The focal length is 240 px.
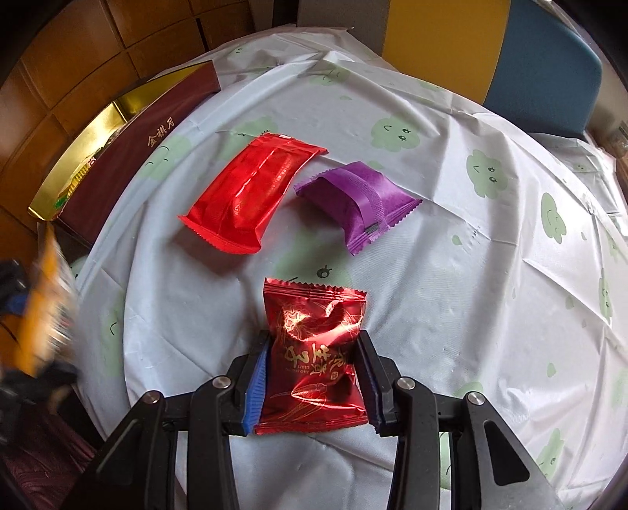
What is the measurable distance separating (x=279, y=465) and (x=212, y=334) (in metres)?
0.081

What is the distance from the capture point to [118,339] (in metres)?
0.123

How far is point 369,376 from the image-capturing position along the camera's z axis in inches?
3.35

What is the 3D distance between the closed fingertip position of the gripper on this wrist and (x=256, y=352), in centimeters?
4.0

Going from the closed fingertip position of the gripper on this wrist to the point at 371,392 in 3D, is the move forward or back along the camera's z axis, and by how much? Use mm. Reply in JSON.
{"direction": "back", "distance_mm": 51}

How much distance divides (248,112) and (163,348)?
23.3 centimetres

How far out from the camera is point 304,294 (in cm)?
11.3

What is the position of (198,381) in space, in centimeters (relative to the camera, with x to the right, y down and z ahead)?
(-6.3, 5.9, 11.4)

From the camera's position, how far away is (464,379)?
107 mm

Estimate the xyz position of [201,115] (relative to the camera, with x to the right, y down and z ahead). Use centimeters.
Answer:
(-12.0, -17.0, 19.8)

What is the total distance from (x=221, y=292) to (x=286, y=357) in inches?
2.35

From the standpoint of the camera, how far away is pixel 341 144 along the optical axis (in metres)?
0.178

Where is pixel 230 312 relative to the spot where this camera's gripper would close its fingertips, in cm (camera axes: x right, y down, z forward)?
(-4.7, -1.5, 0.0)

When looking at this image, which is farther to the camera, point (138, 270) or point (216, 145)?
point (216, 145)

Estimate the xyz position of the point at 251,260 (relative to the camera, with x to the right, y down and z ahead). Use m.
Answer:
(-0.036, -0.008, 0.141)

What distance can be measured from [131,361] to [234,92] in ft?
0.939

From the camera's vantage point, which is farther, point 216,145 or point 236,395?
point 216,145

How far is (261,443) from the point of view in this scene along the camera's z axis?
10.0 cm

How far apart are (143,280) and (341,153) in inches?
6.82

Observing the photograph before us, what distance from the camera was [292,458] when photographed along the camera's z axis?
9.7 cm

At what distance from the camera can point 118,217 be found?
0.162 metres

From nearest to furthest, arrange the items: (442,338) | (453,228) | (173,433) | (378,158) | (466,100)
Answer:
1. (173,433)
2. (442,338)
3. (453,228)
4. (378,158)
5. (466,100)

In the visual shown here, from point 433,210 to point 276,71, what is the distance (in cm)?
27.4

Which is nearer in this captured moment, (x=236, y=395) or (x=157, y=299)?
(x=236, y=395)

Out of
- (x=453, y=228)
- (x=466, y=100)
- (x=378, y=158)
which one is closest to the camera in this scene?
(x=453, y=228)

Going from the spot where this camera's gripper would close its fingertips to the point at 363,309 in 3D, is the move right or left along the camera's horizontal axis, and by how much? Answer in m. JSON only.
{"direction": "right", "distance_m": 0.024}

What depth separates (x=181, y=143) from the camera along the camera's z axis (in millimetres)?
190
